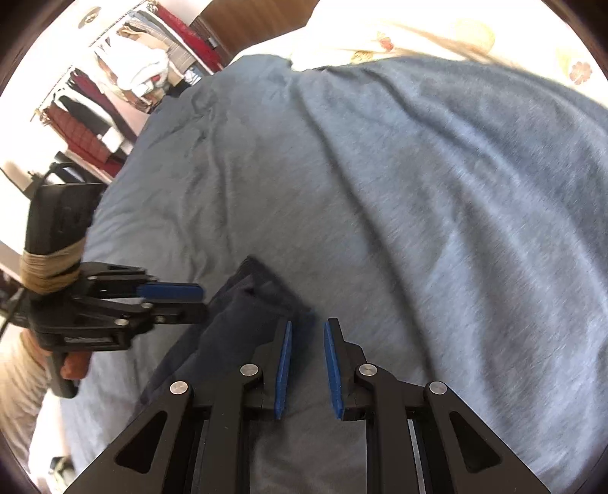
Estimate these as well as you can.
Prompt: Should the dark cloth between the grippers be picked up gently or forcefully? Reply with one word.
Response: Gently

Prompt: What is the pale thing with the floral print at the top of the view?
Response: A cream flowered sheet

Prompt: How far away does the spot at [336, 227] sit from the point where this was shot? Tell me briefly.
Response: It's about 16.4cm away.

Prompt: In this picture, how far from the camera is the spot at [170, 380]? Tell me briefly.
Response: I'd estimate 16.2cm.

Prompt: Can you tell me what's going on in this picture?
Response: A black gripper with blue-lined fingers reaches toward a dark folded cloth on a grey-blue fabric surface, while a hand holds another gripper at the left and clothes hang on a rack in the background.

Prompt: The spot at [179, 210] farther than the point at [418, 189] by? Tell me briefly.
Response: The spot at [179, 210] sits 15.0cm further back.

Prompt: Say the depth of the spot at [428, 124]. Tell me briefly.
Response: Roughly 15.1cm.

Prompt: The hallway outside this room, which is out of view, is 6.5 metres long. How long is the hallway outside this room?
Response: The hallway is 6.5 metres long.

